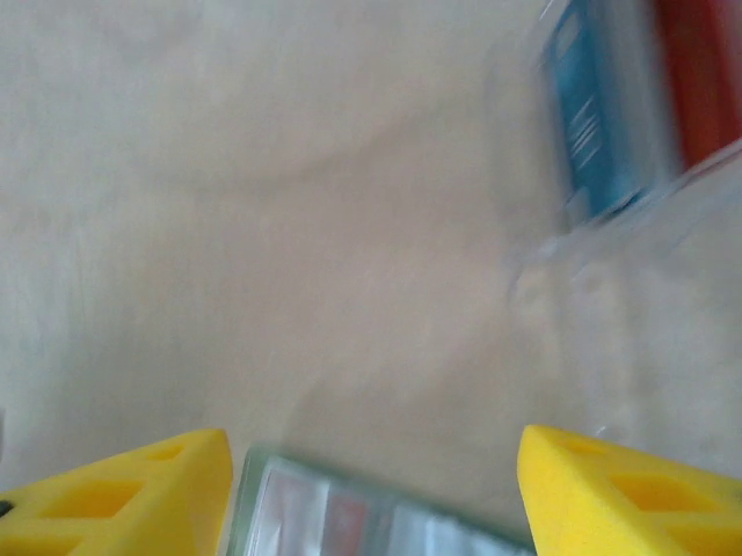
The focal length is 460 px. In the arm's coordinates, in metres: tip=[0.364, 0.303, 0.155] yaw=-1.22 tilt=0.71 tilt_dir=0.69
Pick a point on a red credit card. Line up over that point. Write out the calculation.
Red credit card: at (699, 37)
Spot straight below the gripper: (449, 404)
Gap right in the image: about 0.097 m
Gap up in the image: about 0.124 m
Image right, in the arm's axes = (cos(yaw), sin(yaw)) = (cos(-1.22), sin(-1.22)) = (0.344, -0.939)
Image up, in the arm's axes = (-sin(yaw), cos(yaw)) = (0.939, 0.344)
Move = gap right * image right + gap up * image up = 0.097 * (0.344, -0.939) + 0.124 * (0.939, 0.344) = (0.150, -0.048) m
Goal = tip + move = (0.364, 0.303) + (0.150, -0.048) = (0.514, 0.255) m
Distance to move = sqrt(0.150^2 + (-0.048)^2) = 0.157 m
Lined up before the move (within 0.02 m)? 0.157 >= 0.02, so no
